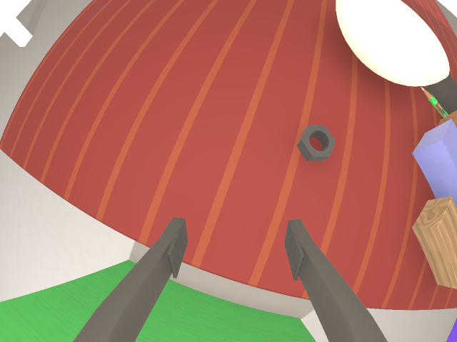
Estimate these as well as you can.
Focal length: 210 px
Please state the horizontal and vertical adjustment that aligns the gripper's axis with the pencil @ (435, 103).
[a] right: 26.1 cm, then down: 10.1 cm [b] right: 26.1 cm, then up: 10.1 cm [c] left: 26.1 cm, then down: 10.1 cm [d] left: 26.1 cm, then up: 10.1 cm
[b]
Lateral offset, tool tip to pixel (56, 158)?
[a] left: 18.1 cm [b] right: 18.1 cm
[a]
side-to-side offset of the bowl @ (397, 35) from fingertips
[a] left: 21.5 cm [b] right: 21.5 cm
[b]
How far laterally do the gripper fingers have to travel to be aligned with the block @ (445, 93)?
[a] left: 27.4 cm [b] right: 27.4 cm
[b]
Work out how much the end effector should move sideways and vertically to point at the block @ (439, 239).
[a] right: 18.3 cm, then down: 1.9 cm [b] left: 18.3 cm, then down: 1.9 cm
[a]
